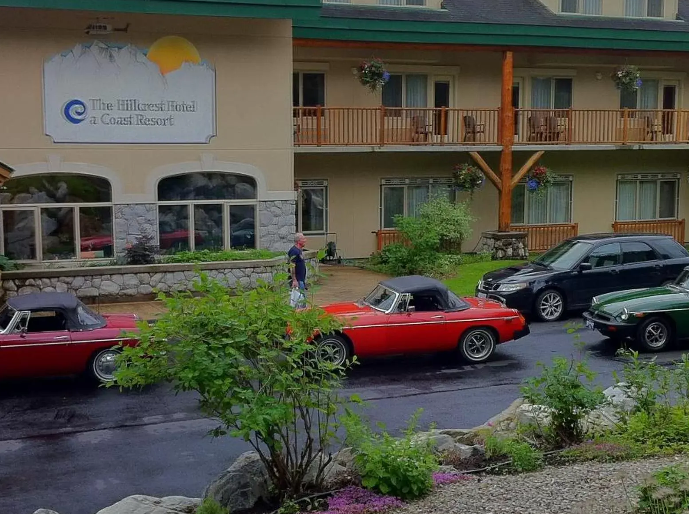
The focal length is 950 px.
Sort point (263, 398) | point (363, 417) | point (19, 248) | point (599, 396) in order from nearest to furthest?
point (263, 398), point (599, 396), point (363, 417), point (19, 248)

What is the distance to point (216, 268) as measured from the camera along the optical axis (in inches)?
818

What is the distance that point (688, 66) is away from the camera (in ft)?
100

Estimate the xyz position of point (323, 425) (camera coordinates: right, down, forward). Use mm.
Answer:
(-184, 1503, 8425)

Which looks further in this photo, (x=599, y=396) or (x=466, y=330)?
(x=466, y=330)

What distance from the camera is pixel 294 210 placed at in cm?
2323

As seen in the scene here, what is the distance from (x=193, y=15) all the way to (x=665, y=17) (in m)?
16.3

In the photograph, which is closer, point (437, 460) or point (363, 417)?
point (437, 460)

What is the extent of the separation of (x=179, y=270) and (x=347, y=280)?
14.2 feet

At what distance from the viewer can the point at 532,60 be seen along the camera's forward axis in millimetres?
28563

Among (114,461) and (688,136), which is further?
(688,136)

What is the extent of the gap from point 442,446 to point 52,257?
13.5 metres

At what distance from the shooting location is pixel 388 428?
1165 cm

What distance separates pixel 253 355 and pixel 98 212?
1377 centimetres

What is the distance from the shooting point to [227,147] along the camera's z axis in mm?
21835

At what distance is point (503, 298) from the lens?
18.3 metres

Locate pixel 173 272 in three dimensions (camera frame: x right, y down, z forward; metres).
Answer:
(-3.71, 0.35, 20.57)

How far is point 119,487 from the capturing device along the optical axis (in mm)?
9603

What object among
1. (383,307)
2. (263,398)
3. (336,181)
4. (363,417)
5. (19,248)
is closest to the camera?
(263,398)

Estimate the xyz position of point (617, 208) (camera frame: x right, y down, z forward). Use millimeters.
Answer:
(8682, -1547, 30510)

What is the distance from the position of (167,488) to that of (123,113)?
42.8 feet

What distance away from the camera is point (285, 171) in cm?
2252

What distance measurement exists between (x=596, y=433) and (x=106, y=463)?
5234mm
